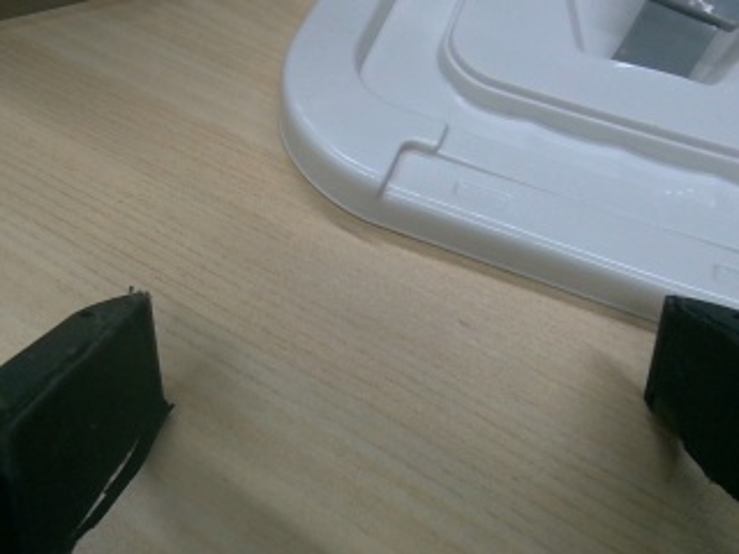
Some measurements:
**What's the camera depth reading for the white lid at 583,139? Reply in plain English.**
From the lens, the white lid at 583,139 is about 5 in away.

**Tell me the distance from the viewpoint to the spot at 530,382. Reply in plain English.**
In this image, the depth of the spot at 530,382 is roughly 4 in.

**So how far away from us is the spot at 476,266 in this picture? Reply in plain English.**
The spot at 476,266 appears at a camera distance of 4 in.

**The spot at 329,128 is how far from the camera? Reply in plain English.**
The spot at 329,128 appears at a camera distance of 4 in.

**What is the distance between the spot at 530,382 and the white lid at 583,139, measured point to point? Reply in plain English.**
The real-world distance between the spot at 530,382 and the white lid at 583,139 is approximately 2 in.

